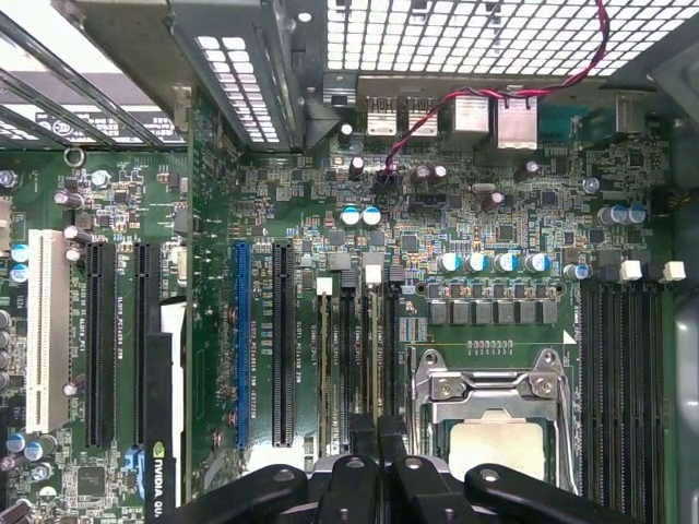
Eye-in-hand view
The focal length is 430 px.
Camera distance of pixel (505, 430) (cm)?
19.4

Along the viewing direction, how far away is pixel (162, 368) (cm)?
12.8

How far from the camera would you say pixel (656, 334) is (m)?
0.201

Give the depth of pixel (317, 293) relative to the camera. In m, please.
0.182

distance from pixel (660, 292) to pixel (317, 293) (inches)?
6.3

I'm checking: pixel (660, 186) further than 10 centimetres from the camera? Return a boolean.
True

